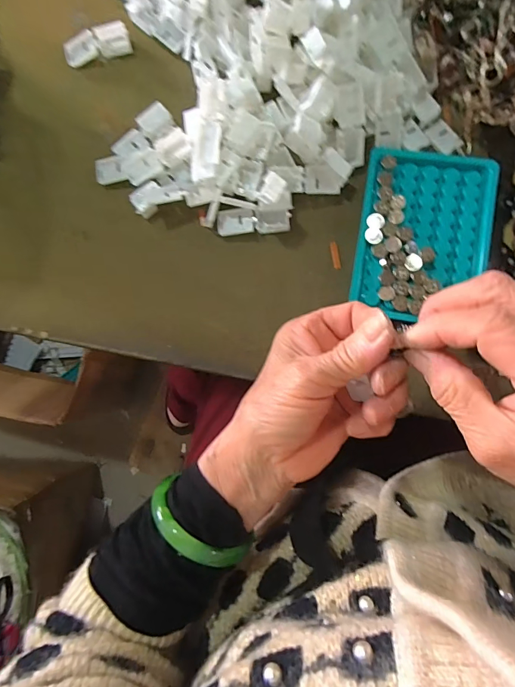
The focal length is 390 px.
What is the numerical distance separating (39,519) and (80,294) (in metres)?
0.645

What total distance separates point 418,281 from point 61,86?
346 mm

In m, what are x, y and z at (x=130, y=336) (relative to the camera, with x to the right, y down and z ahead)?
(-0.102, -0.006, 0.308)

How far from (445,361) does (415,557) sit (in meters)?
0.112

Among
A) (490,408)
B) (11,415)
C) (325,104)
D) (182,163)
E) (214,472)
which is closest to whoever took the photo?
(490,408)

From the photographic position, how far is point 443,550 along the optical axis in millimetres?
220

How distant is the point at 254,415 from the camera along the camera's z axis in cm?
21.2

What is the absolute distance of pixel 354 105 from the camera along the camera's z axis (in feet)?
0.930

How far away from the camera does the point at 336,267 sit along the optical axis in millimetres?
305

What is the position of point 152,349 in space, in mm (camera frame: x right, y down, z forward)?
(-83, 4, 305)

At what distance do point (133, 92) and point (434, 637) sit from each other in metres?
0.422

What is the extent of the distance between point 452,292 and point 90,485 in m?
1.031

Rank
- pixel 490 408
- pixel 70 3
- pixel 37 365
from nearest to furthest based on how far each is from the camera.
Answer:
pixel 490 408 < pixel 70 3 < pixel 37 365

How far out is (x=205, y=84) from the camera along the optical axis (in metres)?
0.275

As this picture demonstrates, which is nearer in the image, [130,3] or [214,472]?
[214,472]

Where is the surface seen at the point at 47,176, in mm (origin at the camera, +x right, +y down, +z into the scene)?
(-176, -140, 323)

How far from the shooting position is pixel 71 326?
0.312 meters

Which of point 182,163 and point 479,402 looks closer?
point 479,402

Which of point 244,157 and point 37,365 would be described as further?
point 37,365

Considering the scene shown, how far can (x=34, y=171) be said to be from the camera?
0.324 meters

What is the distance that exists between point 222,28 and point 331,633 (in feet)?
1.315

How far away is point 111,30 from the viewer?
1.066ft

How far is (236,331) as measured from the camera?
304 millimetres
